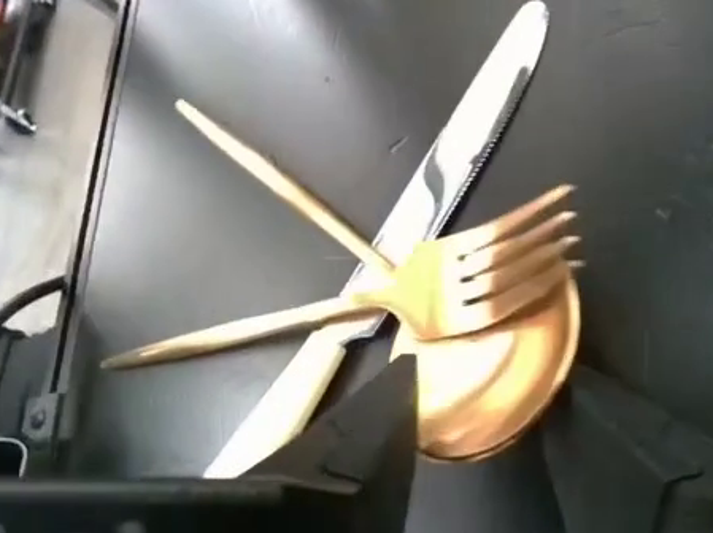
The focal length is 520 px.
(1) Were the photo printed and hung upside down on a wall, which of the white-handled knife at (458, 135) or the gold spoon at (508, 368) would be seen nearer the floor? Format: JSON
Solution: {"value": "the white-handled knife"}
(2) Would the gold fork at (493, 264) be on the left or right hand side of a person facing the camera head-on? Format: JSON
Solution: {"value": "left"}
